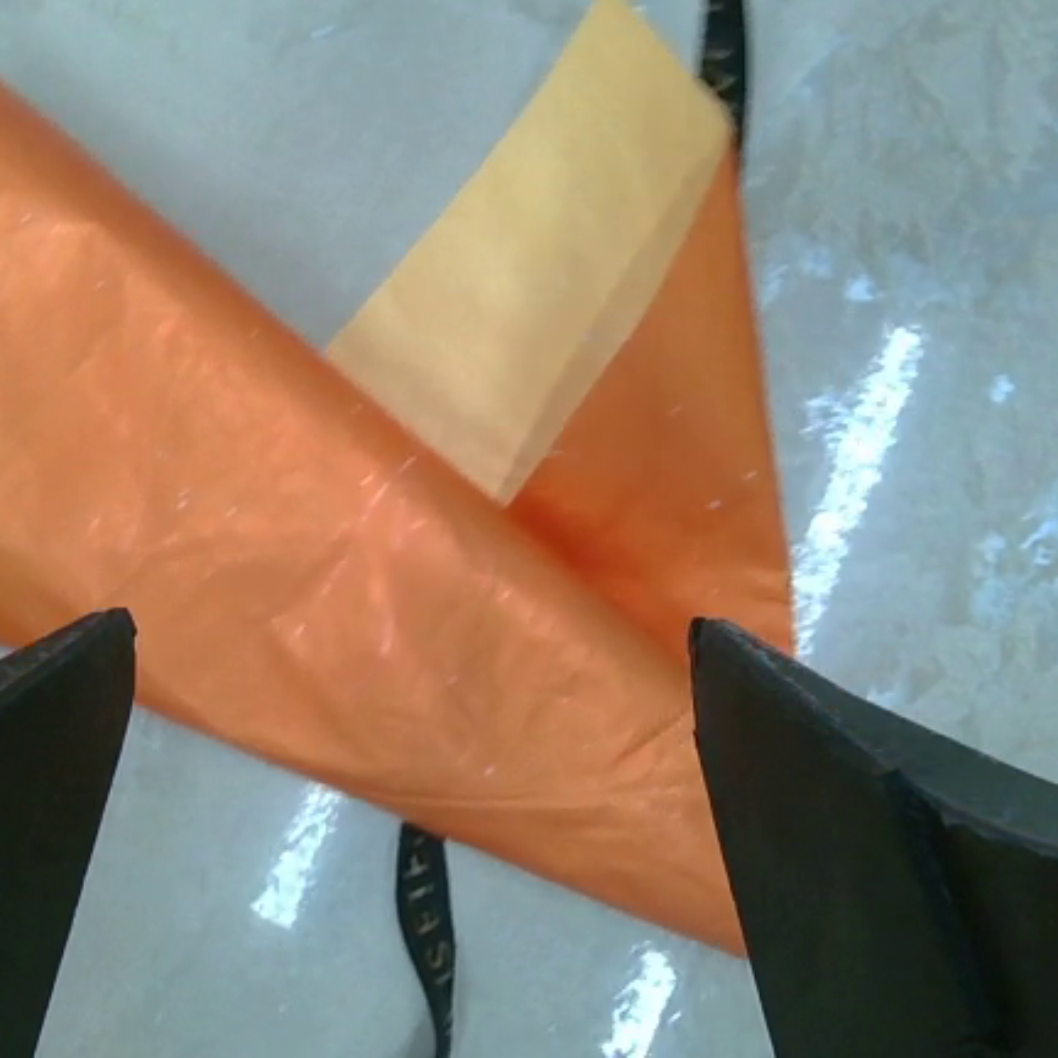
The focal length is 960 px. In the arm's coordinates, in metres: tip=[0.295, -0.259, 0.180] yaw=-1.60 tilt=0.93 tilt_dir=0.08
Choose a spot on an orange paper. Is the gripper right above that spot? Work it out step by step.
Orange paper: pixel (94, 427)
Going straight down, the gripper lands at: (485, 602)
Error right in the image ≈ -0.109 m
Error up in the image ≈ 0.048 m
Image right, in the arm's axes = (cos(yaw), sin(yaw)) = (cos(-1.60), sin(-1.60)) = (-0.029, -1.000)
Image up, in the arm's axes = (-sin(yaw), cos(yaw)) = (1.000, -0.029)
Move = error right × image right + error up × image up = -0.109 × (-0.029, -1.000) + 0.048 × (1.000, -0.029) = (0.051, 0.108) m
New position = tip + move = (0.295, -0.259) + (0.051, 0.108) = (0.346, -0.151) m
Distance to move = √(0.051² + 0.108²) = 0.119 m
Lined up (within 0.02 m)? 0.119 ≥ 0.02, so no
